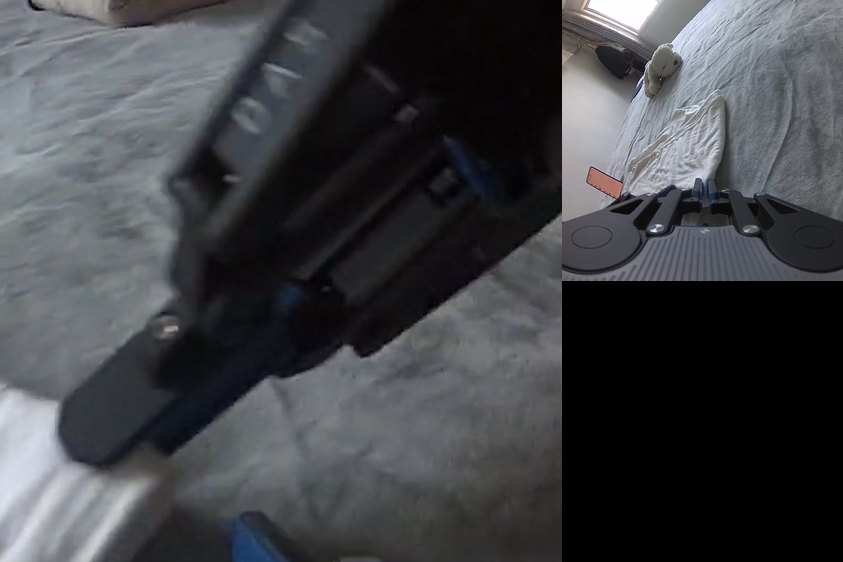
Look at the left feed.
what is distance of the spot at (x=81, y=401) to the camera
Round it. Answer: The camera is 7 inches from the spot at (x=81, y=401).
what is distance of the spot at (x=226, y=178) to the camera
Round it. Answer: The camera is 5 inches from the spot at (x=226, y=178).
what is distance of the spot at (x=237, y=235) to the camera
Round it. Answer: The camera is 5 inches from the spot at (x=237, y=235).
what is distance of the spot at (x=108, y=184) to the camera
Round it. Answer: The camera is 13 inches from the spot at (x=108, y=184).
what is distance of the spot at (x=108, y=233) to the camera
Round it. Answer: The camera is 12 inches from the spot at (x=108, y=233).
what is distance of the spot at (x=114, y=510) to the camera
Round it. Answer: The camera is 7 inches from the spot at (x=114, y=510).
